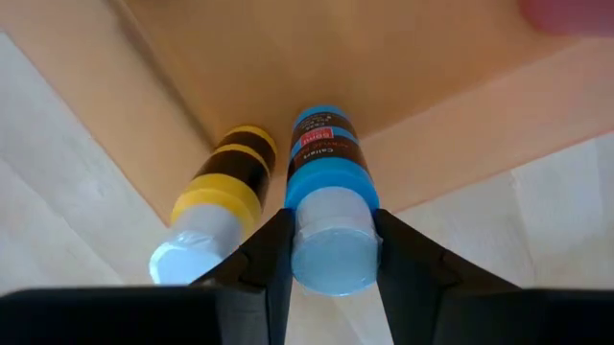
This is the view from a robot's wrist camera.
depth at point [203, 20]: 16cm
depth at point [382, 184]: 20cm
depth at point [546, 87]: 17cm
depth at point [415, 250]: 7cm
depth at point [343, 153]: 12cm
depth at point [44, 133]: 19cm
